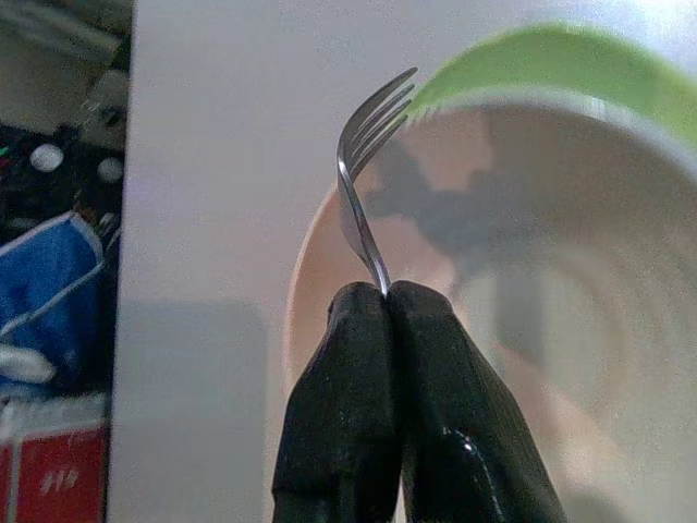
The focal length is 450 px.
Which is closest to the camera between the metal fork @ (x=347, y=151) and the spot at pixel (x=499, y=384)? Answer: spot at pixel (x=499, y=384)
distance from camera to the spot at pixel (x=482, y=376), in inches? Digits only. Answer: 2.6
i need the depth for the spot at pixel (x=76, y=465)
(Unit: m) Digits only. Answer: 0.608
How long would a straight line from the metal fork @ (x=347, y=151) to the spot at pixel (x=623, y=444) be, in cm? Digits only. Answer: 12.4
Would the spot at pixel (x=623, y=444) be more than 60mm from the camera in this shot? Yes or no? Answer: Yes.
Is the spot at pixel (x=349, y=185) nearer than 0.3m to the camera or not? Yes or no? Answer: Yes.
